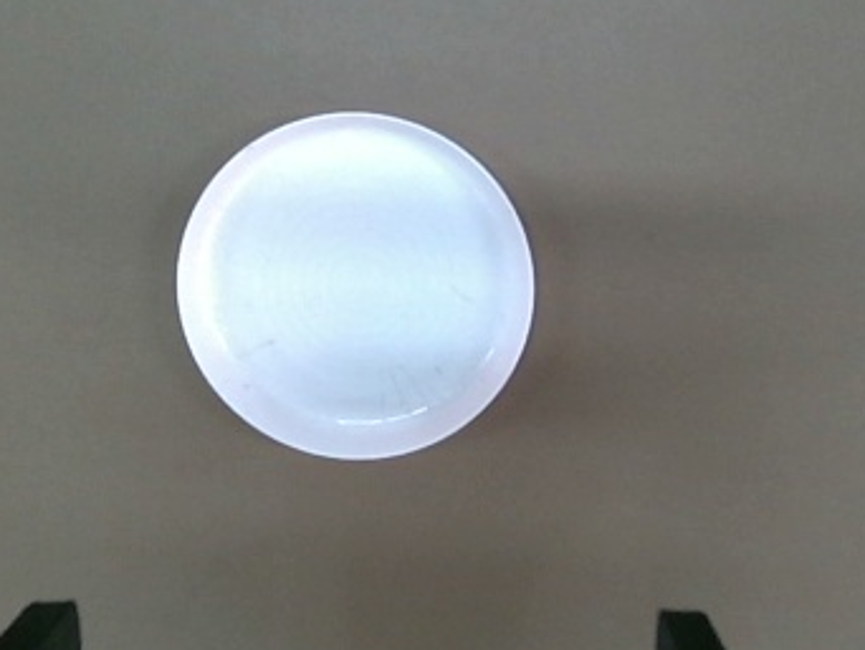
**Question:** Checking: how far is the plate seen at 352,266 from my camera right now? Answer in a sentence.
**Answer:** The distance from the camera to the plate seen at 352,266 is 517 mm.

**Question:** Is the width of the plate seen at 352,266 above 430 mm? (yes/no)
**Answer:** No.

